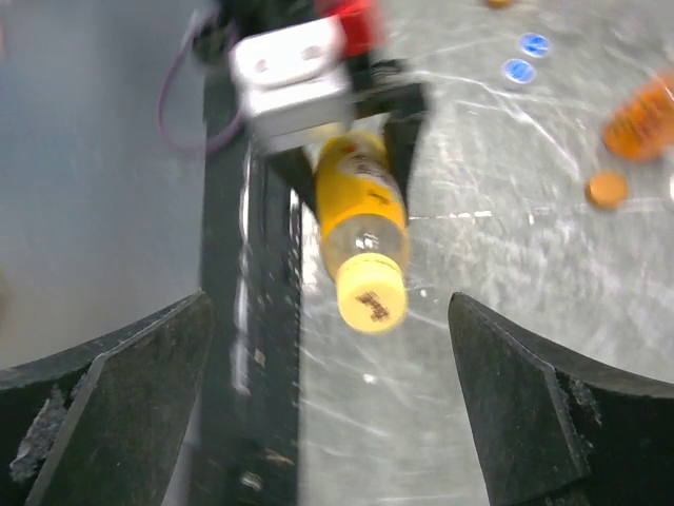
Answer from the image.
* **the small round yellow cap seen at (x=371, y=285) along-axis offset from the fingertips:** 19 mm
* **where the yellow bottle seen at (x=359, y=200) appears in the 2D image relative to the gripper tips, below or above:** above
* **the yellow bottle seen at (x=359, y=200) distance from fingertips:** 88 mm
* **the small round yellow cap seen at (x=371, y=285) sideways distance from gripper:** 16 mm to the right
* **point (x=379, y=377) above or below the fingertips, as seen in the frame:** below
